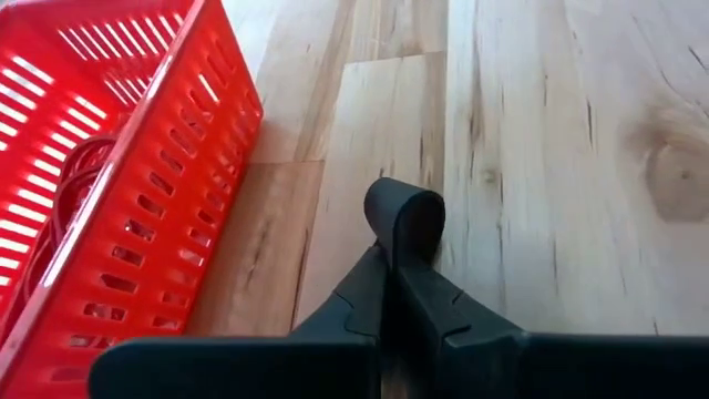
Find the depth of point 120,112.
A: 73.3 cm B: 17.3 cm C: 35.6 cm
B
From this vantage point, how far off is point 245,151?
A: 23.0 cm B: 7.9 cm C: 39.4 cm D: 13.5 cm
D
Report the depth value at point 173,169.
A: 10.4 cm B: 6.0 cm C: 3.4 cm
A
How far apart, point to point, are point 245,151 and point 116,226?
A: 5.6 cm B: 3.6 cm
A
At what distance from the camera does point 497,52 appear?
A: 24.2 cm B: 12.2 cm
B
